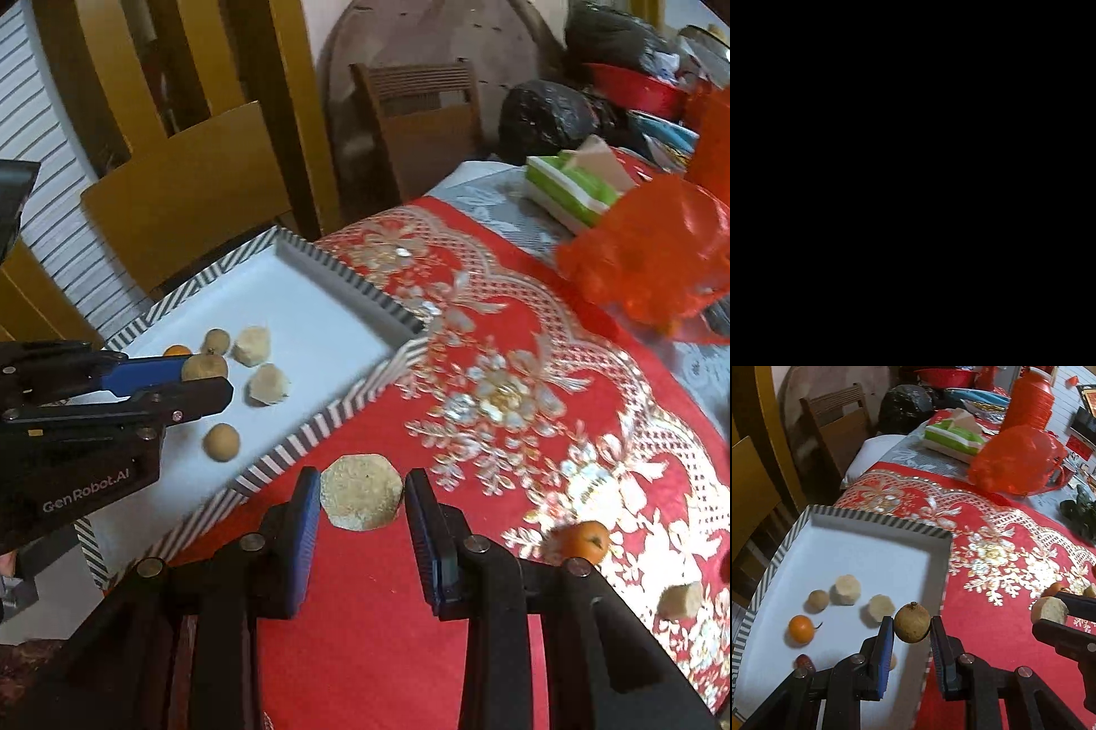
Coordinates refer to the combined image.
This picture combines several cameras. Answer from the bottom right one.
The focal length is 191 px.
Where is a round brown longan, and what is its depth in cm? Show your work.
Location: (913, 623)
Edges: (900, 640), (923, 607)
Span in the image = √((923 - 900)² + (640 - 607)²) = 40 px
True span ≈ 2.5 cm
Distance = focal length × true span / span in the image = 191 × 2.5 / 40 = 11.9 cm
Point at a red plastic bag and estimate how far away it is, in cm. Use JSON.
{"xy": [1016, 459], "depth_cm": 28.7}
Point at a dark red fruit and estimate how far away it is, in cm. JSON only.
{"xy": [804, 662], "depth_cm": 17.0}
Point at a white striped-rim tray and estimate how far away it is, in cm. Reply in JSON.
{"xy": [864, 562], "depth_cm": 25.5}
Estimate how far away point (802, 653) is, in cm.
17.9
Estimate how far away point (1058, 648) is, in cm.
9.0
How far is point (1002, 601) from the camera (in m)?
0.24
